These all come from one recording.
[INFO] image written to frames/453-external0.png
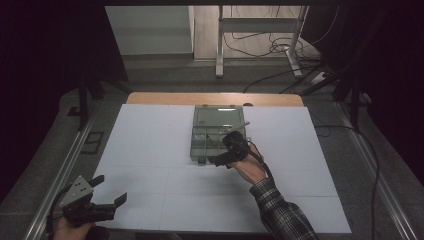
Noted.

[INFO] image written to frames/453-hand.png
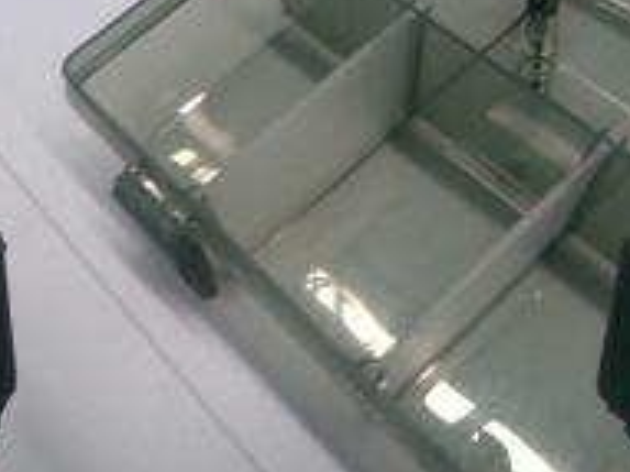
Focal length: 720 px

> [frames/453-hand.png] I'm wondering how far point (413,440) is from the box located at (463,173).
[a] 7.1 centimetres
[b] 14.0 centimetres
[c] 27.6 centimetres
a
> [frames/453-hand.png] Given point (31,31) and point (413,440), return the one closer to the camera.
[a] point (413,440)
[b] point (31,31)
a
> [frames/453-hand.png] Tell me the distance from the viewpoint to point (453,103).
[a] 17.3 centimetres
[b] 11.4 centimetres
a
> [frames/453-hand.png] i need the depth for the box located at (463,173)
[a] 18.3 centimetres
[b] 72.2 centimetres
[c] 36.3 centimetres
a
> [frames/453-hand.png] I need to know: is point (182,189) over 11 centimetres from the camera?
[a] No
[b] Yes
b
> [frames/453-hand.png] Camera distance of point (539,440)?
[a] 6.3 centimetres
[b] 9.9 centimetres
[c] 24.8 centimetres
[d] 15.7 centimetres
d
